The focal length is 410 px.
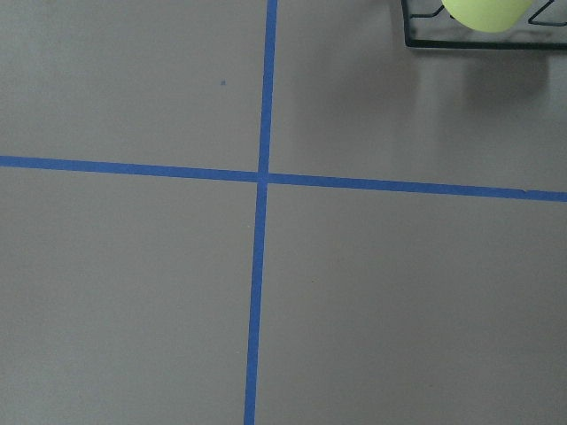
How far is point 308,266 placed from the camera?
1.301 feet

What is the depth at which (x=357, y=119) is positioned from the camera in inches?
15.84

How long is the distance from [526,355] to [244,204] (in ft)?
1.041

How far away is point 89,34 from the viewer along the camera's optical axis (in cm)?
38.8

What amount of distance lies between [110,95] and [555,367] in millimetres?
511

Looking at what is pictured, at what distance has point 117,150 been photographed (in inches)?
15.25

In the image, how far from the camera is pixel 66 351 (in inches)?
14.99

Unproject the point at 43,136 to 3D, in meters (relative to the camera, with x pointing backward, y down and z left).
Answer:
(-0.383, -0.072, 0.224)

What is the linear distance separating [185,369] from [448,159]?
0.325 m

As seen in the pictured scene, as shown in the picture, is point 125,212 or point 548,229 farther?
point 548,229

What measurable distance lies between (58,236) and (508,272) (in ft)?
1.431

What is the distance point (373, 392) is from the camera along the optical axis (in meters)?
0.398

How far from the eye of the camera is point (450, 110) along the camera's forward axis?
0.408 meters

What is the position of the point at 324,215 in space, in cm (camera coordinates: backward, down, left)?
(-39.8, 0.1, -4.0)

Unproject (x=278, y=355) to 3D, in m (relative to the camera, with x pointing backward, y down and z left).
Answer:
(-0.393, 0.135, 0.005)

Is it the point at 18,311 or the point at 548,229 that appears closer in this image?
the point at 18,311

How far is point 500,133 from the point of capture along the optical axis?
16.18 inches

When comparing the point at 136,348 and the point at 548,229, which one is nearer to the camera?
the point at 136,348

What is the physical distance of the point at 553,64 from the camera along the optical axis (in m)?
0.416

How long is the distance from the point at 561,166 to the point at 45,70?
512 mm

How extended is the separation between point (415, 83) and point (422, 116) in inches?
1.31
